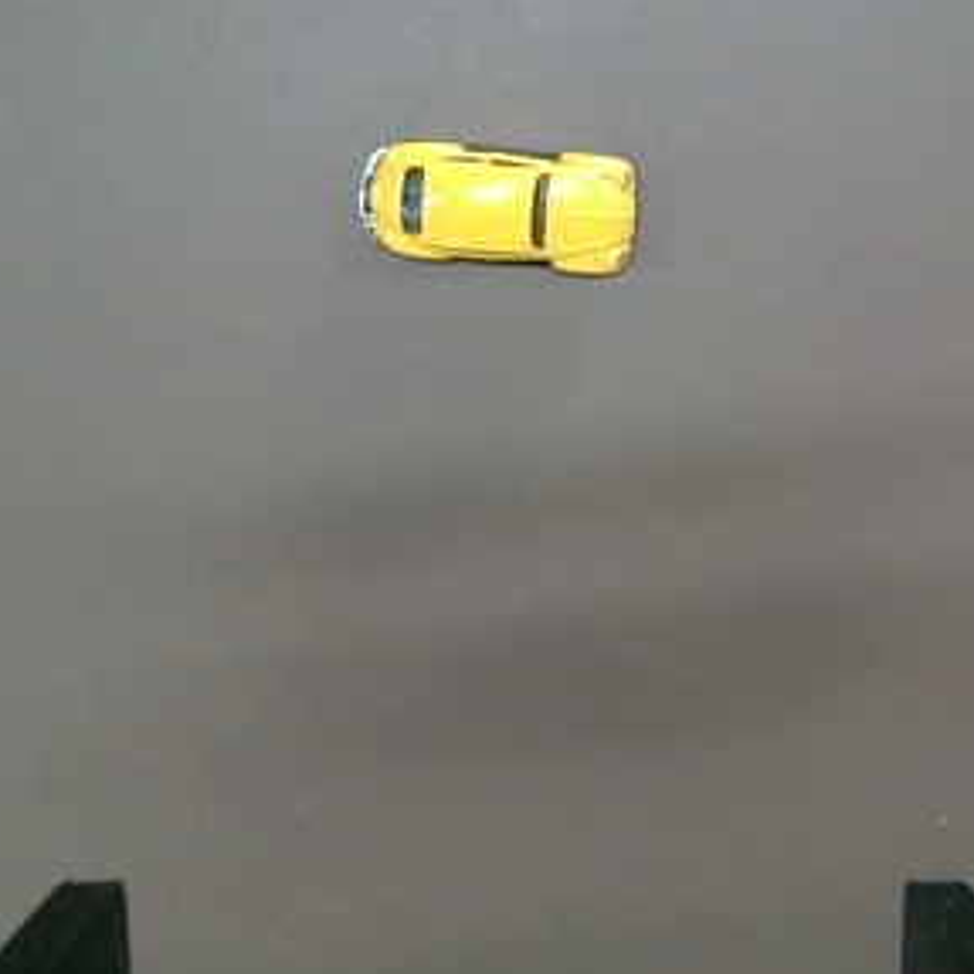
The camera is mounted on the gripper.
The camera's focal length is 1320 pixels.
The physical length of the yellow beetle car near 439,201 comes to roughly 4 inches.
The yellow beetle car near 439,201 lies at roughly 20 inches from the camera.
